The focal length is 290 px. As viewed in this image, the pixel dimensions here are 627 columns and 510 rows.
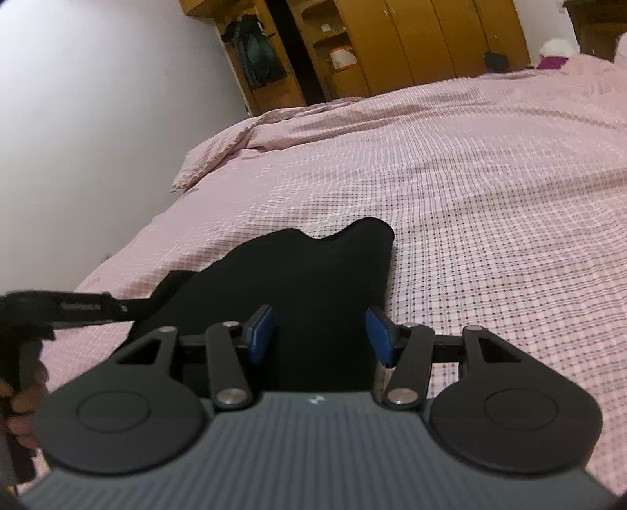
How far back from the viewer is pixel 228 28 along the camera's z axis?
2514 millimetres

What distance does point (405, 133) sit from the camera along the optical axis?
1.969 ft

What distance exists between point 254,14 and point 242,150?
2.438 metres

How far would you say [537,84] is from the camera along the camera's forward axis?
688 mm

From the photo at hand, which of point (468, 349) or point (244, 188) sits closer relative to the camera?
point (468, 349)

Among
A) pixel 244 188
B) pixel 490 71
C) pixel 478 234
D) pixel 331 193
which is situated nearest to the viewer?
pixel 478 234

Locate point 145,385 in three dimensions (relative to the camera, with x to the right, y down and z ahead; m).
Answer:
(-0.040, 0.033, 0.053)

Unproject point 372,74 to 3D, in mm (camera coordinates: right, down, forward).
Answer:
(481, -1520, 2272)

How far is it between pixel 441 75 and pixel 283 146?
2.050 metres

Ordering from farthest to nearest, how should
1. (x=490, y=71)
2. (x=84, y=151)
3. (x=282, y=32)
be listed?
1. (x=282, y=32)
2. (x=490, y=71)
3. (x=84, y=151)

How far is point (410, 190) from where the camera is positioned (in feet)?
1.170

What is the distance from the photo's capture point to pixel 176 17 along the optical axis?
80.33 inches

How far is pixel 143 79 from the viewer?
5.729 feet

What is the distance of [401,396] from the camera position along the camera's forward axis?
5.7 centimetres

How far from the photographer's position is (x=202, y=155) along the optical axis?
1.012 meters

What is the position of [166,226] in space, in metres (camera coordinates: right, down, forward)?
(-0.375, -0.044, 0.649)

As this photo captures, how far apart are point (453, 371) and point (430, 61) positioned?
2697 mm

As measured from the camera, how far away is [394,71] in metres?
2.204

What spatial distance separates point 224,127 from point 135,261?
259.7cm

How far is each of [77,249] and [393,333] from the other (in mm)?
1807

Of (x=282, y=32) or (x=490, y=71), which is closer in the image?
(x=490, y=71)

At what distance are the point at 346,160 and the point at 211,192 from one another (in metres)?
0.394

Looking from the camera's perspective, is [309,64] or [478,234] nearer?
[478,234]
